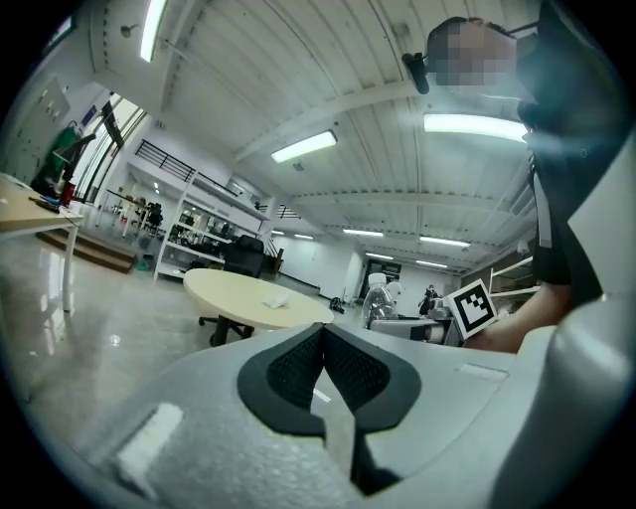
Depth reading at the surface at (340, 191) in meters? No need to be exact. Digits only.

3.3

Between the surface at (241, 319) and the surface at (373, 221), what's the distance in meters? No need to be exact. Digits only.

4.3

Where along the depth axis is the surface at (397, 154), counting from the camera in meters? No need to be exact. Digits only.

1.8

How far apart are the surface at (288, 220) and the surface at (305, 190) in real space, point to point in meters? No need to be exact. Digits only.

2.6

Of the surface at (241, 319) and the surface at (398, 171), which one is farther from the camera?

surface at (398, 171)

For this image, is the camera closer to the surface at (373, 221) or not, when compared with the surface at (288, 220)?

Yes.

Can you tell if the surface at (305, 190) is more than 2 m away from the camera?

Yes.

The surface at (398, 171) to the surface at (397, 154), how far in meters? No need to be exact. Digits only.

0.4

